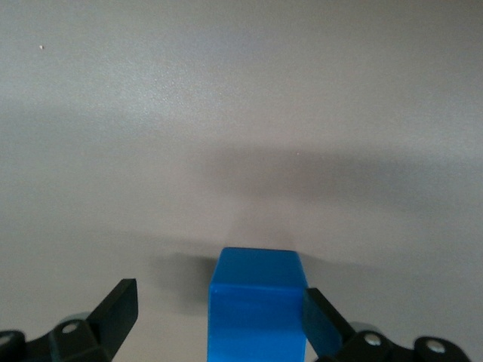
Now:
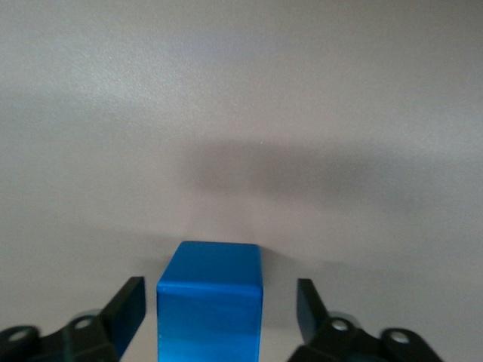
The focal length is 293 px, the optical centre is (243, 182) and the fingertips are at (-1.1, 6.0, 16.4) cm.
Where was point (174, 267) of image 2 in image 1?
[221, 271]
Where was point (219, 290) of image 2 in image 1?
[267, 294]
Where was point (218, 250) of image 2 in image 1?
[260, 256]
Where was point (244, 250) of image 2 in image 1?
[286, 255]
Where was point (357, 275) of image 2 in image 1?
[394, 281]
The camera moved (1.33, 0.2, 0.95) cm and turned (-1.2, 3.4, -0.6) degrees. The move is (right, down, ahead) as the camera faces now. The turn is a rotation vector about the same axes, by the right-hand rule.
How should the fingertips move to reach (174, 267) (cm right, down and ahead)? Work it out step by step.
Same point in image 1: (221, 271)
Lens distortion: small
With the camera's turn undone = (221, 271) rotated by (1.2, -3.4, 0.6) degrees = (203, 265)
Parallax in x = 203 - 174 = 29 px
Pixels from centre = 203 - 243 = -40 px
Depth = (focal length * move right - pixels from centre * move ahead) / parallax = (293 * 1.33 - (-40) * 0.95) / 29 = (389.69 - (-38)) / 29 = 427.69 / 29 = 14.7 cm
Right of the camera = (x - centre x) * depth / focal length = (174 - 243) * 14.7 / 293 = -3.5 cm
Down from the camera = (y - centre y) * depth / focal length = (267 - 182) * 14.7 / 293 = 4.3 cm
From the fingertips = (right, down, depth) - fingertips = (-3.5, 4.3, 14.7) - (-1.1, 6.0, 16.4) = (-2.4, -1.7, -1.7) cm
Would the fingertips close on that exact spot? no
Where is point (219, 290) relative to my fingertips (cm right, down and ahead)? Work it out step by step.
Same point in image 1: (267, 294)
Lens distortion: small
With the camera's turn undone = (267, 294) rotated by (1.2, -3.4, 0.6) degrees = (248, 287)
Parallax in x = 248 - 219 = 29 px
Pixels from centre = 248 - 243 = 5 px
Depth = (focal length * move right - pixels from centre * move ahead) / parallax = (293 * 1.33 - 5 * 0.95) / 29 = (389.69 - 4.75) / 29 = 384.94 / 29 = 13.3 cm
Right of the camera = (x - centre x) * depth / focal length = (219 - 243) * 13.3 / 293 = -1.1 cm
Down from the camera = (y - centre y) * depth / focal length = (290 - 182) * 13.3 / 293 = 4.9 cm
From the fingertips = (right, down, depth) - fingertips = (-1.1, 4.9, 13.3) - (-1.1, 6.0, 16.4) = (0.0, -1.1, -3.1) cm
Would the fingertips close on that exact spot? maybe
